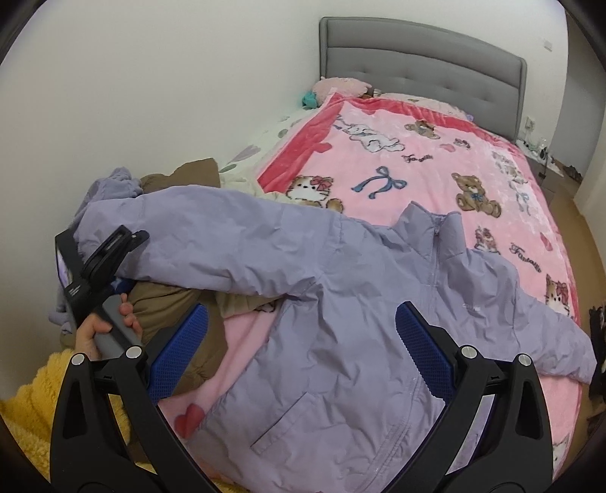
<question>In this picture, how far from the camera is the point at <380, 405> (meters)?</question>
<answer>It's about 0.274 meters away.</answer>
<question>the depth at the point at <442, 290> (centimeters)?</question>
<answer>40.8 centimeters from the camera.</answer>
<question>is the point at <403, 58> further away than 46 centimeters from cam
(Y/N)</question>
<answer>Y</answer>
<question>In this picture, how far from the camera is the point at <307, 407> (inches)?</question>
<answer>The depth is 11.5 inches.</answer>
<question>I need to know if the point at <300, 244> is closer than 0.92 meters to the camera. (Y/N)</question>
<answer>Y</answer>
